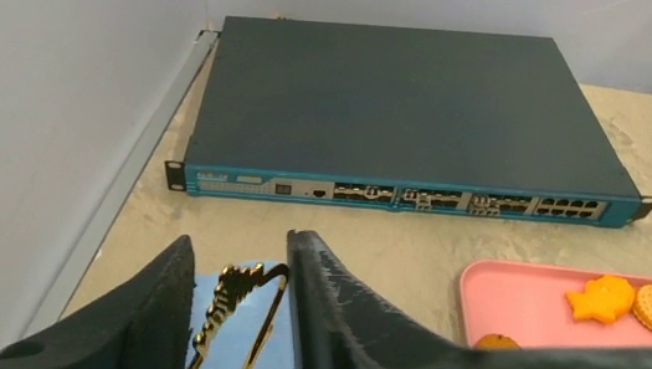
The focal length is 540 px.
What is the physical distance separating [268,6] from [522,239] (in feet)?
1.551

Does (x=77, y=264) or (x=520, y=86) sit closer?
(x=77, y=264)

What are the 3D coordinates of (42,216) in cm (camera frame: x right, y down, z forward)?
(-24.7, 2.8, 44.5)

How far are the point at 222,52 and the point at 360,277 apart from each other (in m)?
0.326

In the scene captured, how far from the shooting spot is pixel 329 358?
67mm

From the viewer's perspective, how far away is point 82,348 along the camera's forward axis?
0.230 ft

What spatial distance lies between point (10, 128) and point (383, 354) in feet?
1.326

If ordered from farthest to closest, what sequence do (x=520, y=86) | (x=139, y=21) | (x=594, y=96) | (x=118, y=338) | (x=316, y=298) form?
(x=594, y=96) > (x=520, y=86) > (x=139, y=21) > (x=316, y=298) > (x=118, y=338)

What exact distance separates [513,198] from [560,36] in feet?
1.068

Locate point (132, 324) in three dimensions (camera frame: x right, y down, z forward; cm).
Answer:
(-3.0, 2.2, 8.2)

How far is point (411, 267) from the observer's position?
0.507 metres

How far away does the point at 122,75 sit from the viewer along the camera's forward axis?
1.793ft

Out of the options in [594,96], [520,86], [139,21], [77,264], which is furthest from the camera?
[594,96]

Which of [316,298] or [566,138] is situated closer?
[316,298]

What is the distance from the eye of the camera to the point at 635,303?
1.613ft

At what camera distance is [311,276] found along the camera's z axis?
0.107 meters

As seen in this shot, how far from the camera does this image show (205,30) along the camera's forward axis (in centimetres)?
78.6

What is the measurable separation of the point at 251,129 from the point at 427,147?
0.597 ft

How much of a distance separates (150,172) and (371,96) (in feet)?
0.849

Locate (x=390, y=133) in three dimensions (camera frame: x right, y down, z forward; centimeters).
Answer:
(6.6, -5.4, 56.6)

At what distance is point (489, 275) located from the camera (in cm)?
50.7

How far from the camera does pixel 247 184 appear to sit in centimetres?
52.5

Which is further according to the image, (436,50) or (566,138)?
(436,50)
